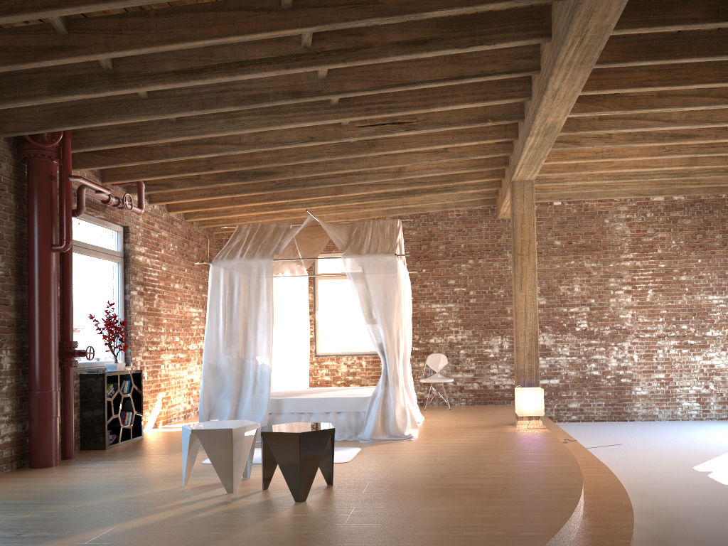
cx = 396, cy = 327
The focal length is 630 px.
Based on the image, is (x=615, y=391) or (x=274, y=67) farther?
(x=615, y=391)

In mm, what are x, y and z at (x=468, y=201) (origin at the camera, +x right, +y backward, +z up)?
(1236, -10602, 2125)

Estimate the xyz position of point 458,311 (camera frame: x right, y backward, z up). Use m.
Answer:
(1.07, -10.64, 0.27)

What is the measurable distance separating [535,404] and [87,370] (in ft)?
17.1

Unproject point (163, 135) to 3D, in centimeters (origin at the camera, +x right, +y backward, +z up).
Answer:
(-230, -620, 190)

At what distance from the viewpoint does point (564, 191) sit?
988 centimetres

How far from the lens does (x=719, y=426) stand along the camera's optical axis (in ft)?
31.2

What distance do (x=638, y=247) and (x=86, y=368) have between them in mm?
8406

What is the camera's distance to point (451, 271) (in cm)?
1066

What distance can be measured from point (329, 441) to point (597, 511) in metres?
2.07

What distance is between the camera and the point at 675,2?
465cm

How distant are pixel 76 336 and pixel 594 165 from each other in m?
6.96

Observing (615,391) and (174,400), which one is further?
(615,391)

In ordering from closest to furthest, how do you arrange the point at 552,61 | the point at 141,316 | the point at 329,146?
the point at 552,61, the point at 329,146, the point at 141,316

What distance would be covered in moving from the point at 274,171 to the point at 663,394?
23.3ft

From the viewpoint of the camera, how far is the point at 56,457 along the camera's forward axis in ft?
19.7

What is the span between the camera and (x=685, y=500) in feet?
17.5

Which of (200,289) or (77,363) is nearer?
(77,363)

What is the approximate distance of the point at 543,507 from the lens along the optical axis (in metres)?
4.09

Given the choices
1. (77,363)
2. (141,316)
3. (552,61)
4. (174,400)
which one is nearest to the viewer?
(552,61)

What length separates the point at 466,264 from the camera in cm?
1064

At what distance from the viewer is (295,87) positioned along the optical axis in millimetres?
5490

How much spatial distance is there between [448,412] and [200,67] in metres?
6.22
